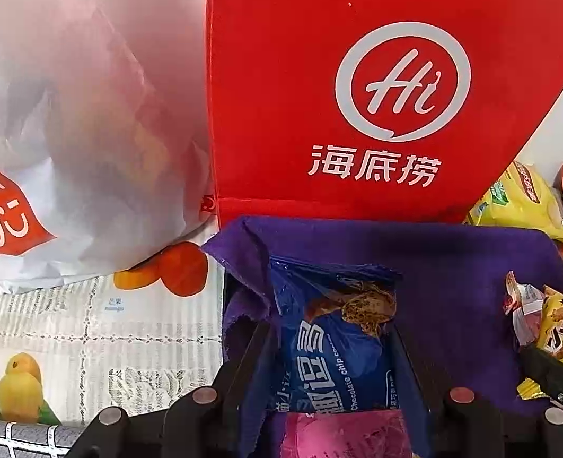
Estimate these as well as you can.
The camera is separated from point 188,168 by 24.9 cm.
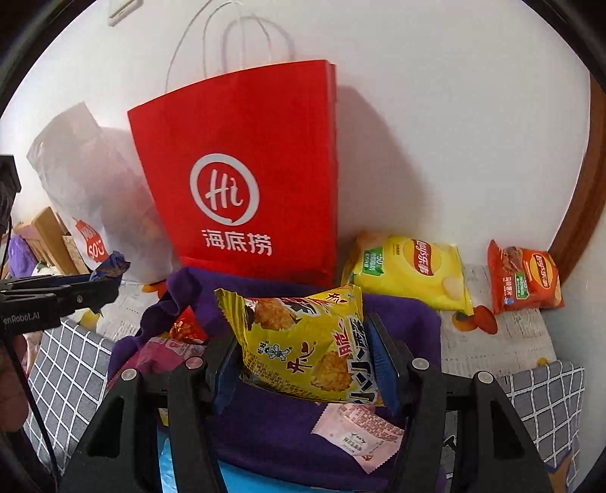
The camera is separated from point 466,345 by 23.0 cm.
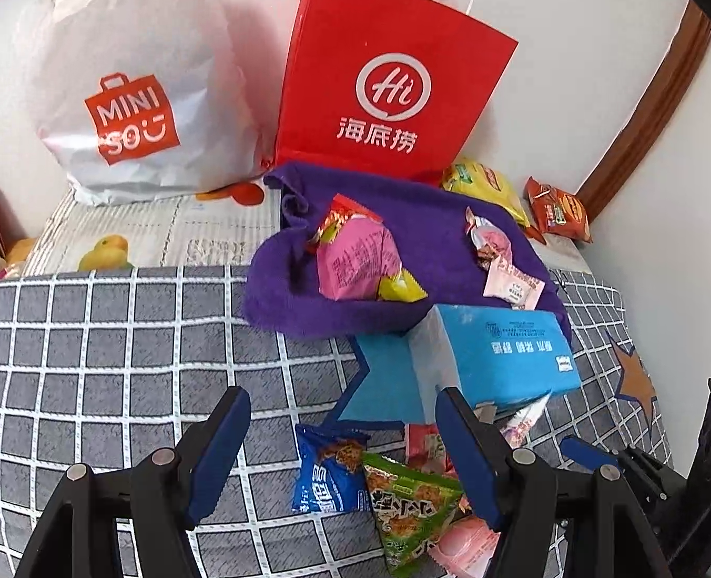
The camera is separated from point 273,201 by 36.4 cm.
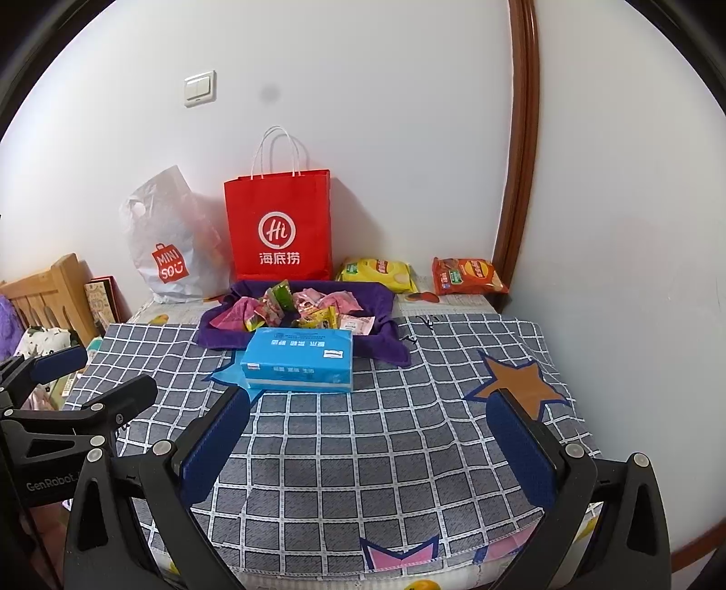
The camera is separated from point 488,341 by 49.8 cm.
